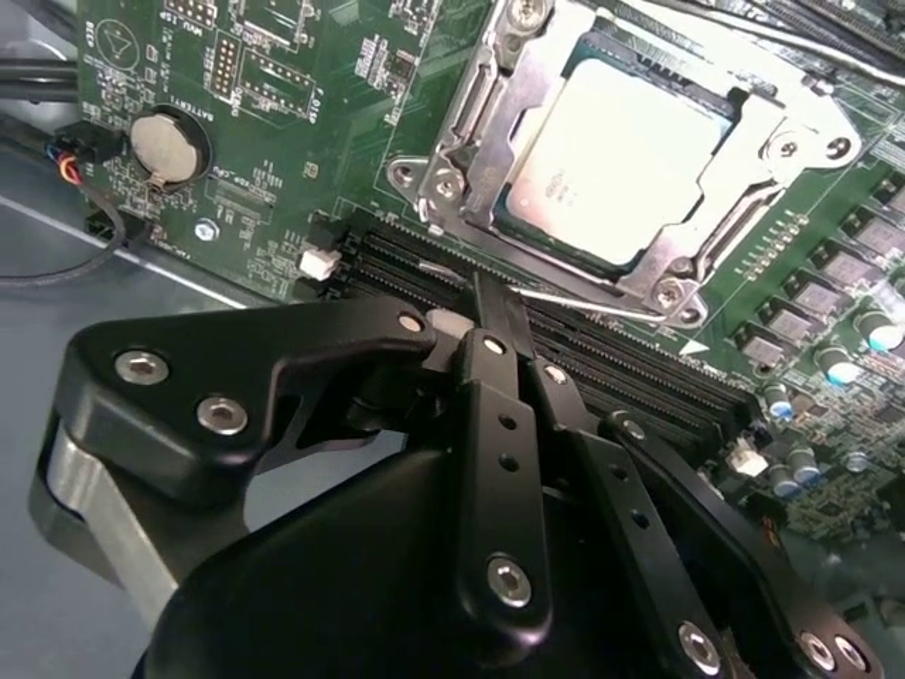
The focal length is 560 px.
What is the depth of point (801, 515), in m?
0.212
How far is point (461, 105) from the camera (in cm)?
14.0
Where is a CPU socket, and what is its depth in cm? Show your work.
Pixel: (620, 137)
Edges: (471, 58), (747, 232)
Size in pixels = sqrt((747 - 471)^2 + (232 - 58)^2) = 326 px
True size ≈ 8.4 cm
Depth = focal length * true size / size in pixels = 560 * 8.4 / 326 = 14.4 cm
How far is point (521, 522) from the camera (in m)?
0.072
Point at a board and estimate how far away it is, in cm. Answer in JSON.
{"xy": [306, 92], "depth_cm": 15.1}
